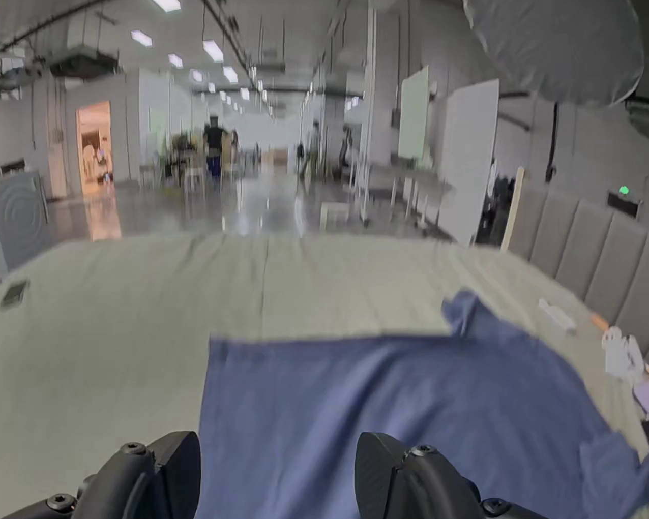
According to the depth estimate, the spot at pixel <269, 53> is 6.36 m from the camera.
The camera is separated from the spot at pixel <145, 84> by 5.25 m.
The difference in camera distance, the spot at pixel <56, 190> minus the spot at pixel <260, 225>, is 1.61 m.
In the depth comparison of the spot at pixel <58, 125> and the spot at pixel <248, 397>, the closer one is the spot at pixel <248, 397>.
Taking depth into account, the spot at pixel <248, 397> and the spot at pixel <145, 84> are 7.73 m apart.
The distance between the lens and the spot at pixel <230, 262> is 0.74 m.
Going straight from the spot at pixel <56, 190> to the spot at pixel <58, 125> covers 1.68 m.
